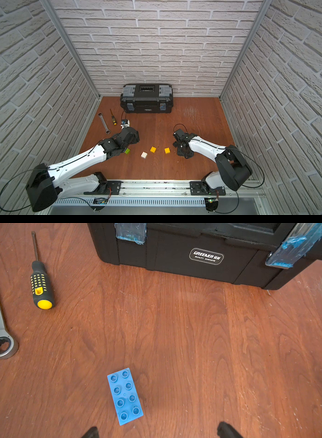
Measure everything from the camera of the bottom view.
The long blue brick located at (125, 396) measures three centimetres across.
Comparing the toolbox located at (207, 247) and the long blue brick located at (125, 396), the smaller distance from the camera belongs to the long blue brick.
